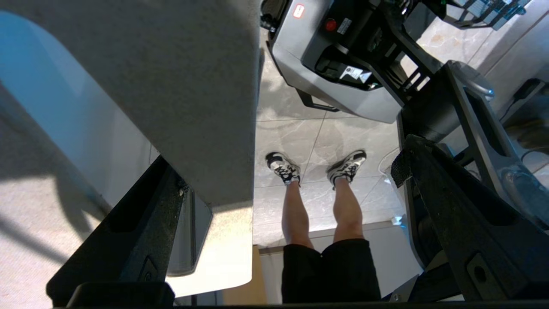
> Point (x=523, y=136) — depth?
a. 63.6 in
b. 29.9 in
a
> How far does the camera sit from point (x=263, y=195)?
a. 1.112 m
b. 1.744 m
b
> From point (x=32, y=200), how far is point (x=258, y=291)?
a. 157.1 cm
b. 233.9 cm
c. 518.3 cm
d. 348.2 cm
b
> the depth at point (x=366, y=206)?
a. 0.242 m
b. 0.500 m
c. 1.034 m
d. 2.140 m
d
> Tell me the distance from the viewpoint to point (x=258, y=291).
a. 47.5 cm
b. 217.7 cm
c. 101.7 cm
b
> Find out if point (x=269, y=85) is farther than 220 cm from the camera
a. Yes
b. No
b
